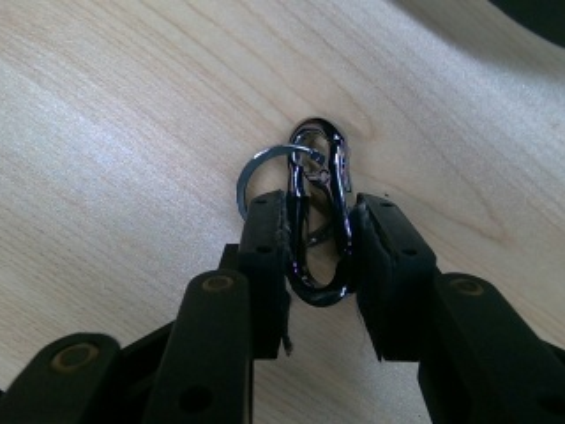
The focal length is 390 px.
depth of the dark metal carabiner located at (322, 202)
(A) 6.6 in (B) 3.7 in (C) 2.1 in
(B)
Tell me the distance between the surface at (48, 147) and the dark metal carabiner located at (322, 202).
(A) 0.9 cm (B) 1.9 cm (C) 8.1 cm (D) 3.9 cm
(C)
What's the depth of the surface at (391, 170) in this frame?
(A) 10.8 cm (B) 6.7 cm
(A)
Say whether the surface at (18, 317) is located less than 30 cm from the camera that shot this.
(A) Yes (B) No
(A)
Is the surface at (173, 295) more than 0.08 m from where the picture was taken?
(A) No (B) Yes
(B)
